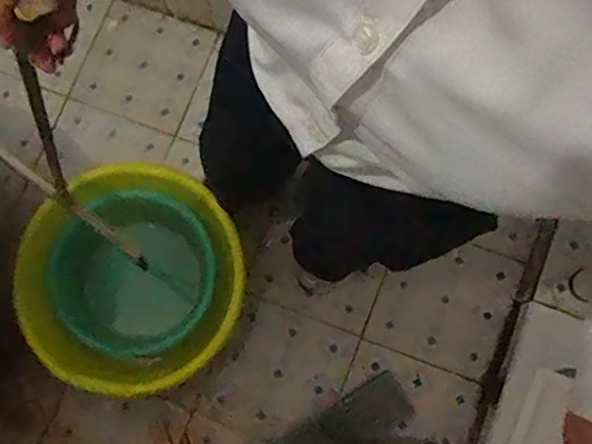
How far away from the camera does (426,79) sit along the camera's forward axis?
0.243 m

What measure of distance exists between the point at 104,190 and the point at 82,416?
0.532m

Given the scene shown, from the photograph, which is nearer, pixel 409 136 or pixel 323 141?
pixel 409 136

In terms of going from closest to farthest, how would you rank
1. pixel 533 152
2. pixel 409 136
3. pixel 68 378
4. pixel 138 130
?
pixel 533 152 → pixel 409 136 → pixel 68 378 → pixel 138 130

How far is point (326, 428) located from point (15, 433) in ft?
2.216

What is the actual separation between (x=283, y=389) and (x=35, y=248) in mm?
609

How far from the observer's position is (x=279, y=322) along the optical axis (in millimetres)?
1308

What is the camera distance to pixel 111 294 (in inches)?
50.80

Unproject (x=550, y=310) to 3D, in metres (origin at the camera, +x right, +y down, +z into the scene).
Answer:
(0.537, 0.192, 1.268)

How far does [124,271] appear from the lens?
131.6 cm

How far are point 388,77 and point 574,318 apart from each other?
1158 mm

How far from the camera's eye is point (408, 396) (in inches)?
49.79

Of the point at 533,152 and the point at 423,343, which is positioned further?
the point at 423,343

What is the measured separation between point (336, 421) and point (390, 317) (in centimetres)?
26.3

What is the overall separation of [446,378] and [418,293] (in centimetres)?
19.5

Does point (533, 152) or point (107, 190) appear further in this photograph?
point (107, 190)

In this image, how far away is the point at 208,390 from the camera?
127.1cm

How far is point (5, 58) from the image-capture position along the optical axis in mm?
1447

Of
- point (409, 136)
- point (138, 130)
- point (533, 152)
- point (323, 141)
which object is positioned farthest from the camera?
point (138, 130)

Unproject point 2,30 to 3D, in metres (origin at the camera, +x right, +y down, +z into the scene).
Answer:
(-0.241, -0.155, 0.472)

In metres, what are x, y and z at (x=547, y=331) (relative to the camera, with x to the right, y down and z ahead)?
(0.530, 0.235, 1.260)

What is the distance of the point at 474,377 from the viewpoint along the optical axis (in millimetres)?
1264

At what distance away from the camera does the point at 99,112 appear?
4.619 ft
